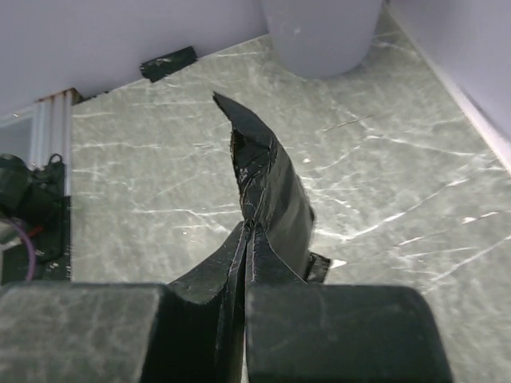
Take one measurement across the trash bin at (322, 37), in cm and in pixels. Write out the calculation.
Actual span ≈ 18.0 cm
Edges: (271, 38), (371, 38)
Apparent span = 371 − 271 = 100 px
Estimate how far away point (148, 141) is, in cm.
61.1
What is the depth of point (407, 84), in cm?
56.1
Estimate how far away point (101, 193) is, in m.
0.579
